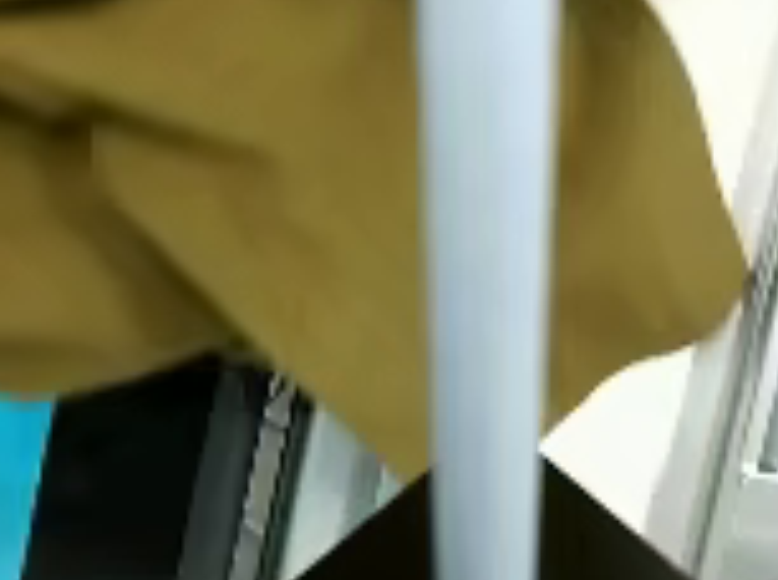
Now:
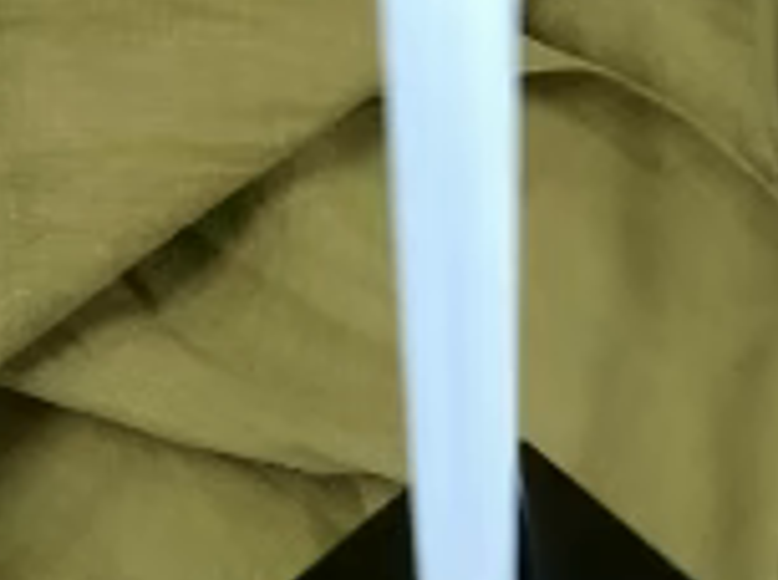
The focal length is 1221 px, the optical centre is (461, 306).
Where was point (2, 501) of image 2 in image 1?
out of view
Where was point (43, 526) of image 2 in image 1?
out of view
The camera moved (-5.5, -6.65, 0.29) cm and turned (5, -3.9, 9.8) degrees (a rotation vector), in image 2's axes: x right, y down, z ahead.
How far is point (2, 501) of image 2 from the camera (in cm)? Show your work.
In image 1: out of view, so can't triangulate
Estimated depth ≈ 26.3 cm
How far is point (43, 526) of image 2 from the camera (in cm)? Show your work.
In image 1: out of view, so can't triangulate
Estimated depth ≈ 26.4 cm
